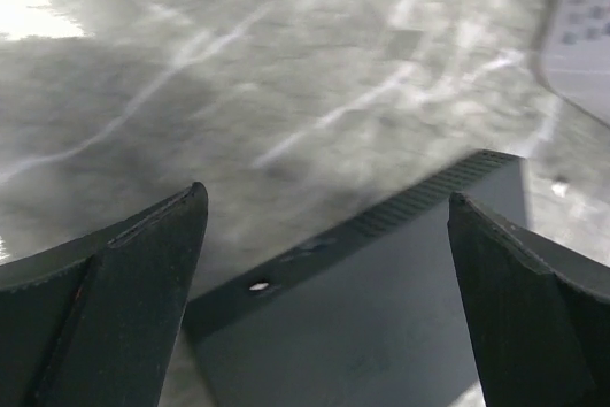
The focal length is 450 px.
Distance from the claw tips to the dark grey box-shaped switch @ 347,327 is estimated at 5.3 cm.
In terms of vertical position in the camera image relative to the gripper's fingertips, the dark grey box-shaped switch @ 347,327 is further down.
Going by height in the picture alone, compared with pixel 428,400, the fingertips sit higher.
